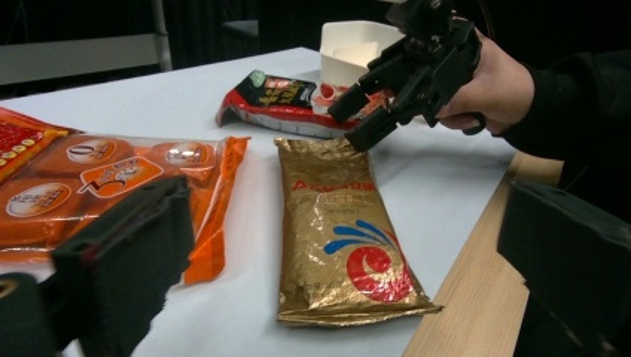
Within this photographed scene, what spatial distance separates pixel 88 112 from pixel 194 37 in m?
2.242

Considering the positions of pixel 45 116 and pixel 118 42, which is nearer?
pixel 45 116

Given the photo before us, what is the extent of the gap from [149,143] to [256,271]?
171mm

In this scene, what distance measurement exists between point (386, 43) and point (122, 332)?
23.53 inches

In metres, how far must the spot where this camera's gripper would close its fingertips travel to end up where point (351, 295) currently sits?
0.094

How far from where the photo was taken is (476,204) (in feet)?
1.013

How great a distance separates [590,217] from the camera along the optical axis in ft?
0.209

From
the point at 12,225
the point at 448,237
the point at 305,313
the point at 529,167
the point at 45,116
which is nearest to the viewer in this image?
the point at 305,313

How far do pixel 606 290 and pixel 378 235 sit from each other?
162 millimetres

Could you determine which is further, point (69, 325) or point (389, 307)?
point (389, 307)

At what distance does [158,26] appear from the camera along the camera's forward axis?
5.663 feet

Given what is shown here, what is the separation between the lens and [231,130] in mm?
379

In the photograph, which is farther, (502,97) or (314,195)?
(502,97)

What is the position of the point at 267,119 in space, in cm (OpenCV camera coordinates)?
(-5.6, -6.9, 37.5)

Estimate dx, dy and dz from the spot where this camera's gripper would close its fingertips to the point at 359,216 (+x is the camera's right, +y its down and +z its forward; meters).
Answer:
(0.021, 0.019, 0.117)

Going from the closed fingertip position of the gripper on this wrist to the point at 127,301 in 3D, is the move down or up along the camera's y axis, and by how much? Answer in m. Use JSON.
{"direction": "down", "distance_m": 0.017}

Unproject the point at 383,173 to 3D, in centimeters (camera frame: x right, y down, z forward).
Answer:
(7.0, -0.6, 33.5)

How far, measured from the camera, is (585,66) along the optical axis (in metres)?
0.290

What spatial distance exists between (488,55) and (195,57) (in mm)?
2488

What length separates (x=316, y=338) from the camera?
0.182 meters

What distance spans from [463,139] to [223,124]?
310mm

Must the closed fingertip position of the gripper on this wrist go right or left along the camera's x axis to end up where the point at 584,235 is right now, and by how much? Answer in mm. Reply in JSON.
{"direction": "right", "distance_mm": 41}

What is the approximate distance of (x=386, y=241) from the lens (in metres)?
0.216

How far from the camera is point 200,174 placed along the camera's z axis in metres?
0.264

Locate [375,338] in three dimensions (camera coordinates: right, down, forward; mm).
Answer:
(35, 92, 186)

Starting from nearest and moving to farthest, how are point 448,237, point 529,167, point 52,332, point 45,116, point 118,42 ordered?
1. point 52,332
2. point 448,237
3. point 45,116
4. point 529,167
5. point 118,42

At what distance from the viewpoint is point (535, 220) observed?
7.1 centimetres
